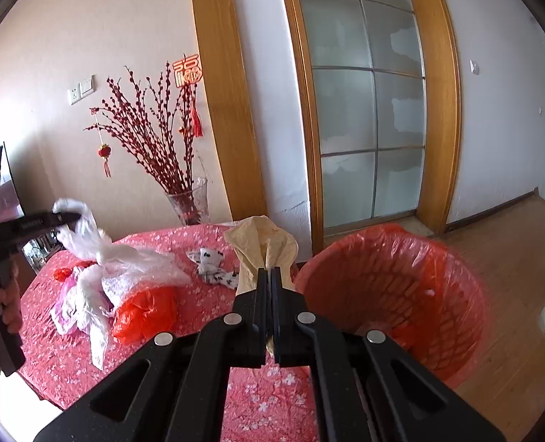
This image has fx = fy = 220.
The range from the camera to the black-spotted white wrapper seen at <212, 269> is 32 centimetres.
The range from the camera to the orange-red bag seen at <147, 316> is 21 centimetres.
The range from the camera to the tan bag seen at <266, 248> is 14 centimetres.
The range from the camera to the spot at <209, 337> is 7 centimetres.
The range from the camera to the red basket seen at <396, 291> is 37 centimetres.
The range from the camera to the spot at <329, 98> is 107 centimetres.
